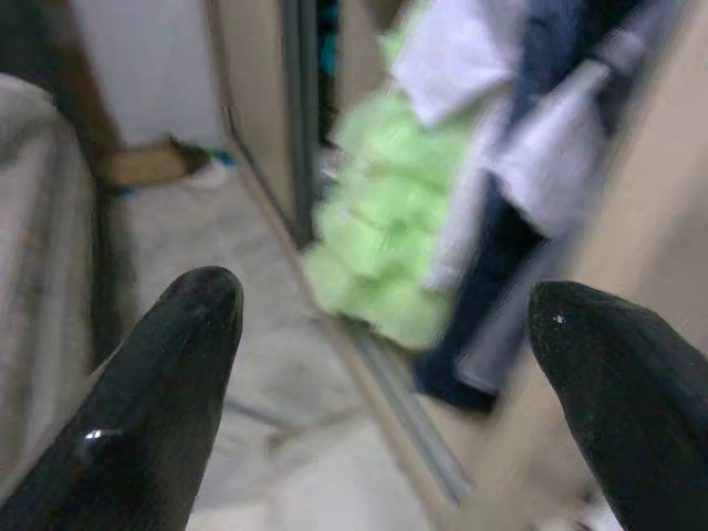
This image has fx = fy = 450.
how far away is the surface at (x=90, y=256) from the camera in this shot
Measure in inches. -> about 36.3in
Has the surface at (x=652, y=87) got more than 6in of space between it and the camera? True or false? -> true
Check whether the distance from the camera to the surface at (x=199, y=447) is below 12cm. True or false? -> true
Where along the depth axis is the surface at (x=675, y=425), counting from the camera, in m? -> about 0.060m
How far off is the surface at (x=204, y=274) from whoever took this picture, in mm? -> about 90mm
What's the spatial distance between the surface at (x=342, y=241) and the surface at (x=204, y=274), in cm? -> about 65.9cm
